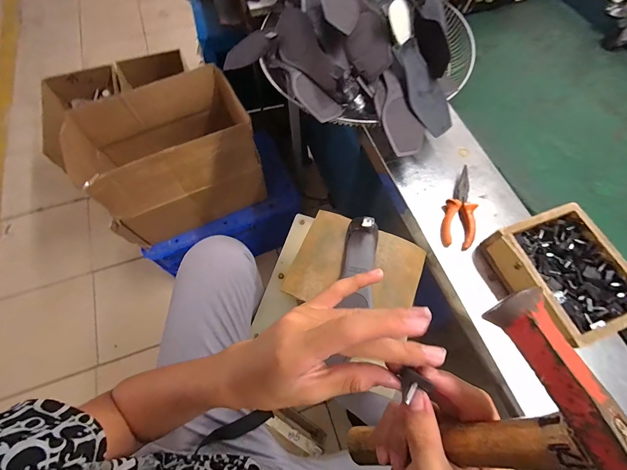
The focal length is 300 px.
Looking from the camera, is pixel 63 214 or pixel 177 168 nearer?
pixel 177 168

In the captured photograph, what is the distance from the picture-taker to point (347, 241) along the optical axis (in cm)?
46.8

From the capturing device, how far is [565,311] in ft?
1.344

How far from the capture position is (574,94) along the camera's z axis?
0.703m

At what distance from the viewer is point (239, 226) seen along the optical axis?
1.065 m

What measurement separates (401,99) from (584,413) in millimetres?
511

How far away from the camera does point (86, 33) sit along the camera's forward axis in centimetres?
181.1

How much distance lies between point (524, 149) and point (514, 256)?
1.079ft

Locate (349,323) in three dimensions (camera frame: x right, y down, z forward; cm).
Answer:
(2.2, 5.4, 18.2)

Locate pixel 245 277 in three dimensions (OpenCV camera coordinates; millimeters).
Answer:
(-114, 72, 508)

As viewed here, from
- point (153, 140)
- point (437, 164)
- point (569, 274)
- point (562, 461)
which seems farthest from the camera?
point (153, 140)

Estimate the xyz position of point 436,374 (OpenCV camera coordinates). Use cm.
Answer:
(8.1, 9.1, 19.8)

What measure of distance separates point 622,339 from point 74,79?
6.425 feet

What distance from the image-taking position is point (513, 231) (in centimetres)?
45.0

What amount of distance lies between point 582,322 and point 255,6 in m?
0.921

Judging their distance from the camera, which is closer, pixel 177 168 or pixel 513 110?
pixel 513 110

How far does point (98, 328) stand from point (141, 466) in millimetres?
1120

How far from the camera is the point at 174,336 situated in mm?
461

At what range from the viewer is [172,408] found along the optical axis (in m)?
0.297

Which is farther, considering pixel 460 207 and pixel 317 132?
pixel 317 132

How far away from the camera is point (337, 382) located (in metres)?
0.211

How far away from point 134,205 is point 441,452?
0.915 meters

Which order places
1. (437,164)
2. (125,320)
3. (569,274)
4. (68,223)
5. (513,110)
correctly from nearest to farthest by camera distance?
(569,274) → (437,164) → (513,110) → (125,320) → (68,223)
